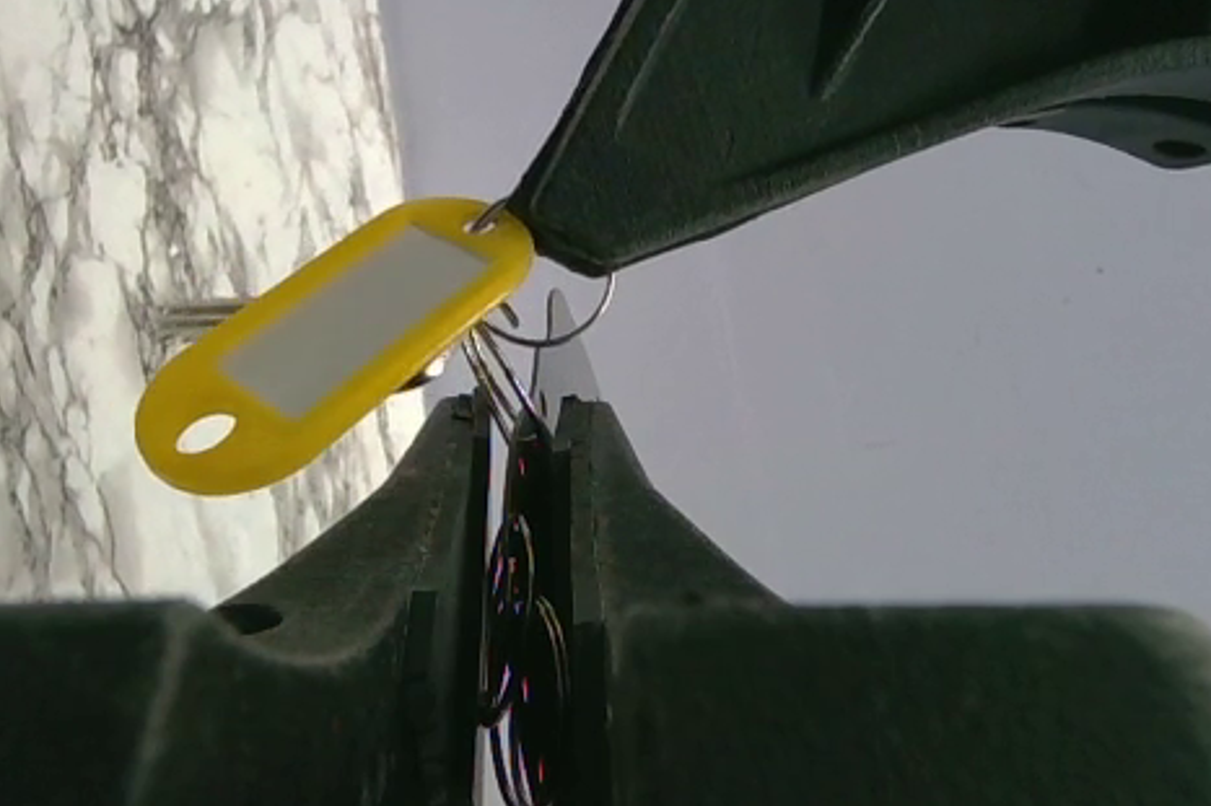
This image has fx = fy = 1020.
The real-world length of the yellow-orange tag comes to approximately 4.7 centimeters.
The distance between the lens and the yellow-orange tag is 10.0 centimeters.
